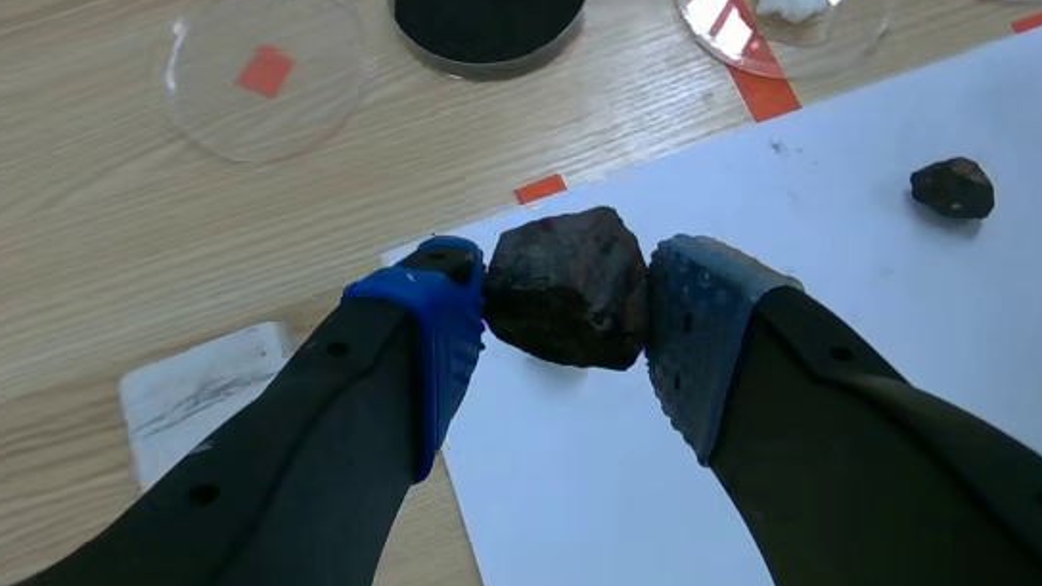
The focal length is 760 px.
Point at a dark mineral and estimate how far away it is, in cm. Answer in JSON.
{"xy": [566, 284], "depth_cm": 12.8}
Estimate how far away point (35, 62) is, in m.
0.336
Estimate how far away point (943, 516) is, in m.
0.076
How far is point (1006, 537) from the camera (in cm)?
6.9
